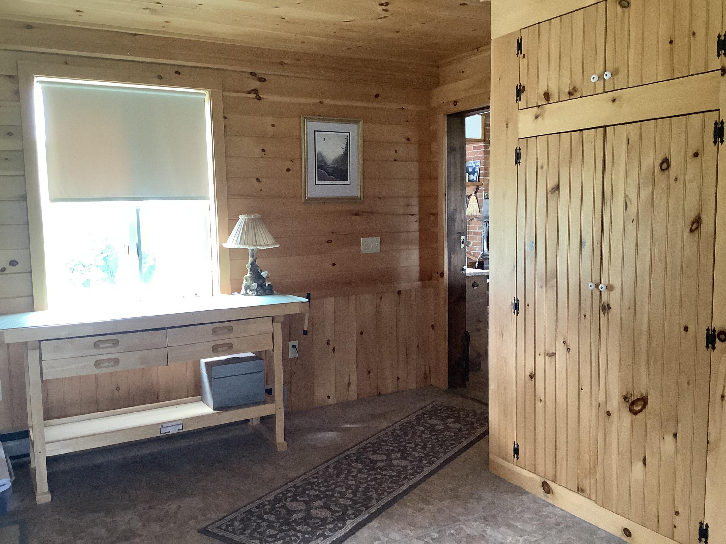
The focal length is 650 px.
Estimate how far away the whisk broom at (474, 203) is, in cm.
827.0
